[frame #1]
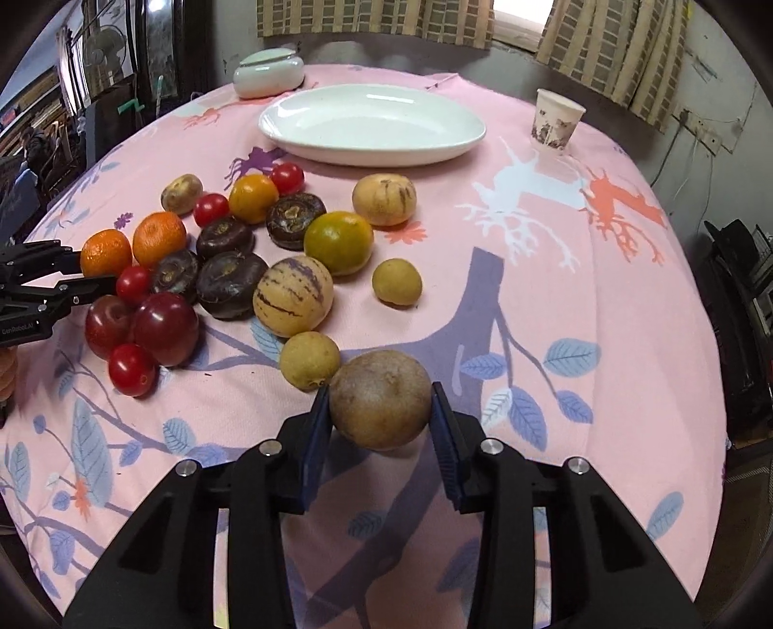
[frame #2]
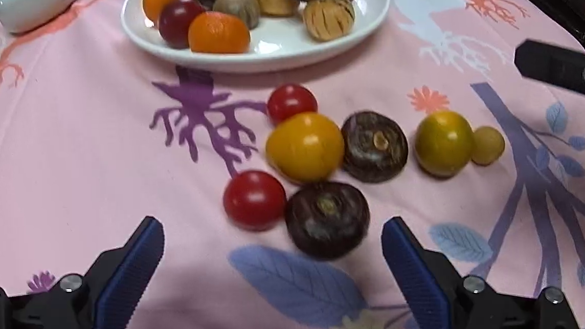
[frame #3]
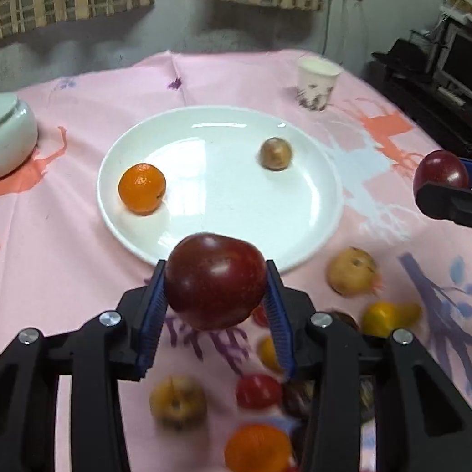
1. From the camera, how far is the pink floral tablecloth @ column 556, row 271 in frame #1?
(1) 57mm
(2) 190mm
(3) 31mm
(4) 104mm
(2) 190mm
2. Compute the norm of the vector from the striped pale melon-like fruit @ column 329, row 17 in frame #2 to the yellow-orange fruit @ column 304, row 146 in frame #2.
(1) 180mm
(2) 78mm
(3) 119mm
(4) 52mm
(3) 119mm
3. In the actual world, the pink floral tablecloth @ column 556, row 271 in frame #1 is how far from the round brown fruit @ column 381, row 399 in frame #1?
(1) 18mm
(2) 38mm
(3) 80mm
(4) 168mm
(4) 168mm
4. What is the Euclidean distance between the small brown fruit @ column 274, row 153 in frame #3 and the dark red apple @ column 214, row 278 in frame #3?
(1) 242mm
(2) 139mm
(1) 242mm
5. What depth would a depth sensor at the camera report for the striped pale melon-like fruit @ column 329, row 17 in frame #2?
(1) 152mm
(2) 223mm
(2) 223mm
